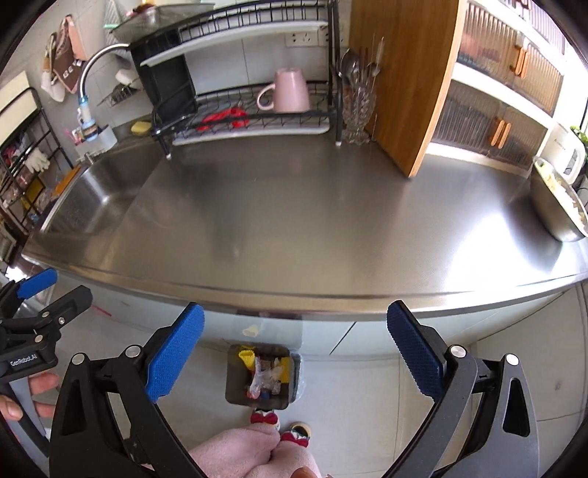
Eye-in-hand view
The image puts the spot at (411, 110) at a depth of 11.6 inches.
The spot at (261, 228) appears at a camera distance of 12.6 inches.
Looking through the camera, the spot at (156, 298) is about 11.0 inches away.
Along the camera's viewing axis, the spot at (302, 265) is 11.1 inches out.
Out of the spot at (410, 275) and the spot at (142, 111), the one further from the camera is the spot at (142, 111).
